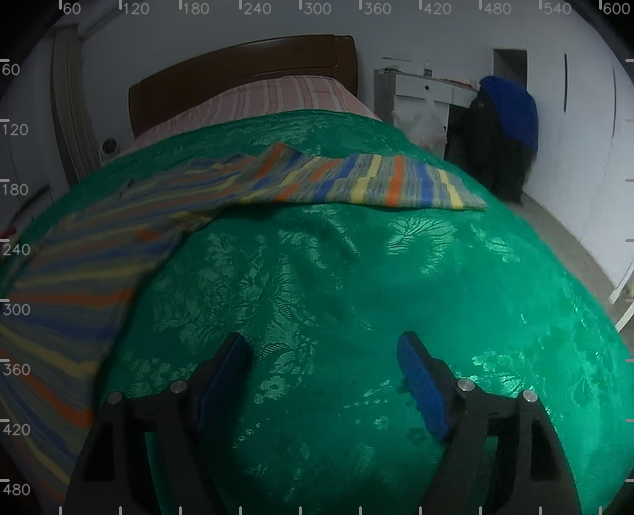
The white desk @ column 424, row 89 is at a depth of 104.5 cm.
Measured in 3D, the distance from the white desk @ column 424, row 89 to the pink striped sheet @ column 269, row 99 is 89.6 cm.
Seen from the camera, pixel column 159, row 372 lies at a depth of 9.1 cm.
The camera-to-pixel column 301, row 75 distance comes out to 124.8 cm.
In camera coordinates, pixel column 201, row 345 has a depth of 10.4 cm.
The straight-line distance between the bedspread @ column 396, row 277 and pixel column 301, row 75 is 174.1 cm.
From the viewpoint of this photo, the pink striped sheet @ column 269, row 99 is 107.6 cm away.
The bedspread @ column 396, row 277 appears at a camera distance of 12.7 cm.
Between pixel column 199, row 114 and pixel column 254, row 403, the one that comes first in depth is pixel column 254, row 403.
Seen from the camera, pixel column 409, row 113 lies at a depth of 115.7 cm.
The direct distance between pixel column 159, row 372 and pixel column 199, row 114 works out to 165.3 cm.
